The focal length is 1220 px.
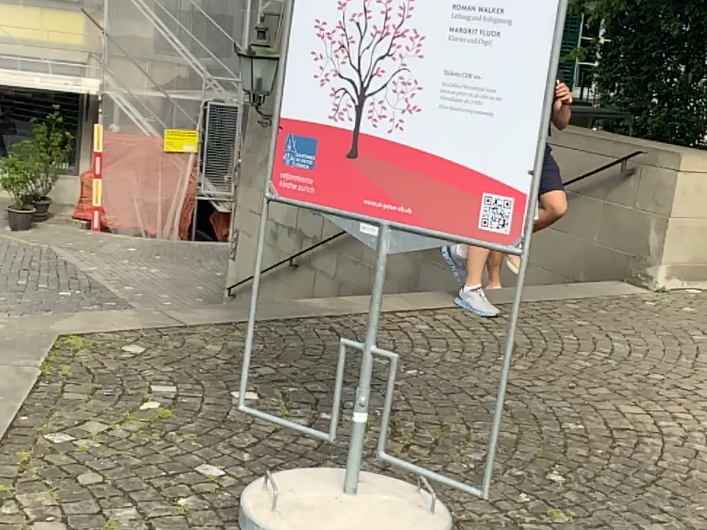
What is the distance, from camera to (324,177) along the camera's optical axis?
12.0 feet

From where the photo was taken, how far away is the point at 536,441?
452 cm

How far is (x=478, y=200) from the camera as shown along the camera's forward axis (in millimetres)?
3377

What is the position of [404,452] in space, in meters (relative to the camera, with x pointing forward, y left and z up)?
(4.22, -0.18, -0.64)

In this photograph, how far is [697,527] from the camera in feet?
12.7

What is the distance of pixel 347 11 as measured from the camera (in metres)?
3.60

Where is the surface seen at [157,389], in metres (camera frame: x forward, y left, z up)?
(4.56, 0.72, -0.46)

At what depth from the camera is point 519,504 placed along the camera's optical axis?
3.90 m

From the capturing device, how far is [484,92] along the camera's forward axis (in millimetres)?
3331

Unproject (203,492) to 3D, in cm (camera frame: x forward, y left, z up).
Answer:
(370, 45, -68)

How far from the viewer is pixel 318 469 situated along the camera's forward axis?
12.6 ft

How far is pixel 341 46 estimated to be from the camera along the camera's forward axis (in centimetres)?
363
